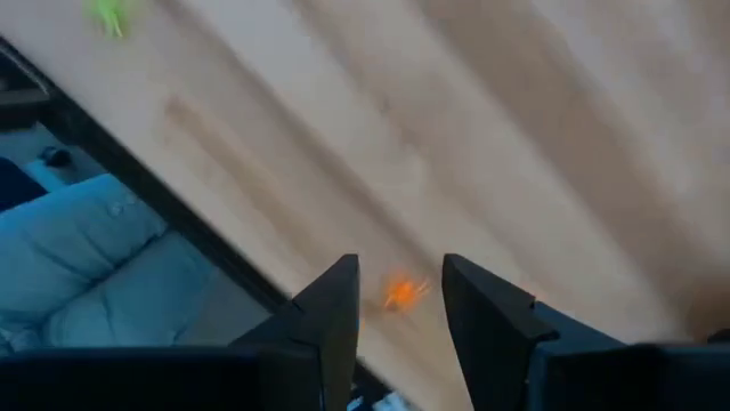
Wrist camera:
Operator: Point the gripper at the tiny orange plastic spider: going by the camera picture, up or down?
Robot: Down, as the camera sees it.
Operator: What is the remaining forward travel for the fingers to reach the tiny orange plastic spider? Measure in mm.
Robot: Close to 123 millimeters.
